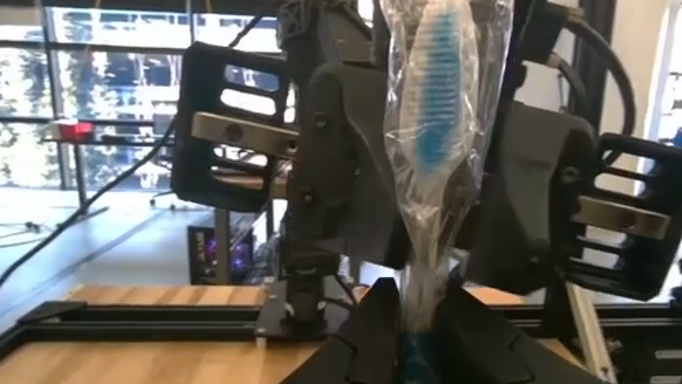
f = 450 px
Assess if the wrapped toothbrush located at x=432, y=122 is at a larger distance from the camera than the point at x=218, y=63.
No.
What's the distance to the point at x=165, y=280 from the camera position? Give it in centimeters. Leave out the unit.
290.2
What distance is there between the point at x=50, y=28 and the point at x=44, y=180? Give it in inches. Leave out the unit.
57.7
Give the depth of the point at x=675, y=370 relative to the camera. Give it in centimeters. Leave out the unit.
60.4
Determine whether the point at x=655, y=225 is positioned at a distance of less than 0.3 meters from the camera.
Yes.
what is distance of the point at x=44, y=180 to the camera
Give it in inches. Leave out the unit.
180.8
